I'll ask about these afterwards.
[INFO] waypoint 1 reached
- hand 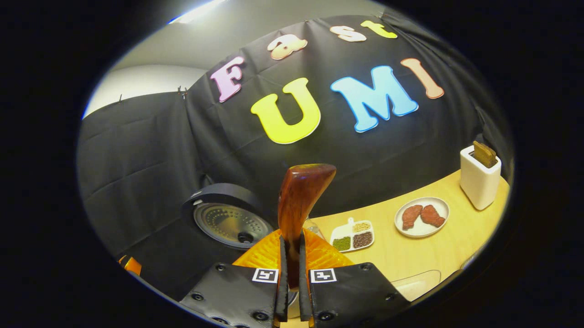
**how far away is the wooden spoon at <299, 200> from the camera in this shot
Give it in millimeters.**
about 94 mm

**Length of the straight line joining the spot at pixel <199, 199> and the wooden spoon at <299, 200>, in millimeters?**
about 227 mm

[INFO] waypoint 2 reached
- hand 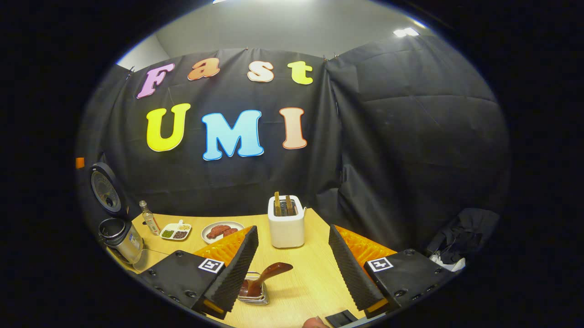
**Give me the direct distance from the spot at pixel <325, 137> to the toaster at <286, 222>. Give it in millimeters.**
about 778 mm

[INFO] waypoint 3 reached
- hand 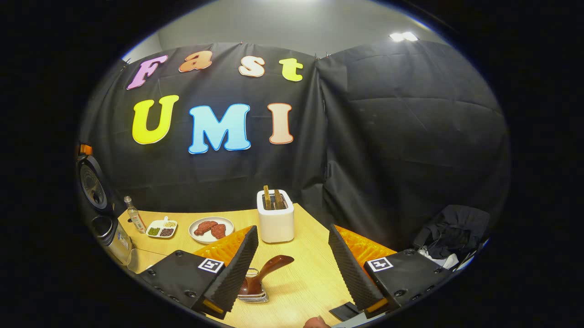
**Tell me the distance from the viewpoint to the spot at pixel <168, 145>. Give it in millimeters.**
about 604 mm

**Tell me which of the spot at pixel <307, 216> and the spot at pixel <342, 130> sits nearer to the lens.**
the spot at pixel <307, 216>

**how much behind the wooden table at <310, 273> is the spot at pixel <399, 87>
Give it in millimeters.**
about 230 mm

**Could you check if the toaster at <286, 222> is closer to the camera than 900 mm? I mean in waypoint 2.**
yes

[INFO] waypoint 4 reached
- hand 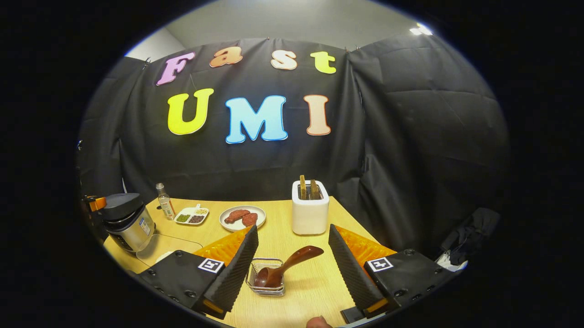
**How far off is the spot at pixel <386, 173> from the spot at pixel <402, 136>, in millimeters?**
about 267 mm

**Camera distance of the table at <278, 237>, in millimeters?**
about 453 mm

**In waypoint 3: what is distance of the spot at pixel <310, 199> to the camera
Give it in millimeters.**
about 1021 mm

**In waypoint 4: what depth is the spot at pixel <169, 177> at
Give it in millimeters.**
about 703 mm

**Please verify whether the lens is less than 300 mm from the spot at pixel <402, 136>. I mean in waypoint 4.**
no

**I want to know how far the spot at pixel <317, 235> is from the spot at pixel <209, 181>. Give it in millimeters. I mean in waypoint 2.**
about 685 mm

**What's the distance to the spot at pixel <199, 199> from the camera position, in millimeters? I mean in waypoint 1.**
about 228 mm

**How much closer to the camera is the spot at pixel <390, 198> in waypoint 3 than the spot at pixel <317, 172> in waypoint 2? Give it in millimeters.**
395 mm

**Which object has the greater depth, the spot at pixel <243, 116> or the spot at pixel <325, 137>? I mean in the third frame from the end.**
the spot at pixel <325, 137>

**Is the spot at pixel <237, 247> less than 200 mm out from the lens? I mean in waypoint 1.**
no

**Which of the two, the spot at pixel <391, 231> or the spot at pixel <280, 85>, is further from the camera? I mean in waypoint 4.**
the spot at pixel <280, 85>

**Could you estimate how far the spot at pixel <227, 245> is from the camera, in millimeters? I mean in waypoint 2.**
about 95 mm

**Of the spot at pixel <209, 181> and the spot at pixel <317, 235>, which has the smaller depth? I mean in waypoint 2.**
the spot at pixel <317, 235>

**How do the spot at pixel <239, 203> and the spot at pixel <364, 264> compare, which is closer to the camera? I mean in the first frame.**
the spot at pixel <364, 264>

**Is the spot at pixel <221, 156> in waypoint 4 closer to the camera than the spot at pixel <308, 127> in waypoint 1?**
no

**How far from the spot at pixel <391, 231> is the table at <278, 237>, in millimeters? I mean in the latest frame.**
about 672 mm

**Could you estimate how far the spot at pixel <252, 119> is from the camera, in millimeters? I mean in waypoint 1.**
about 756 mm

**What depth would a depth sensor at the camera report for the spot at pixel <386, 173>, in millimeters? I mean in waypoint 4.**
about 756 mm

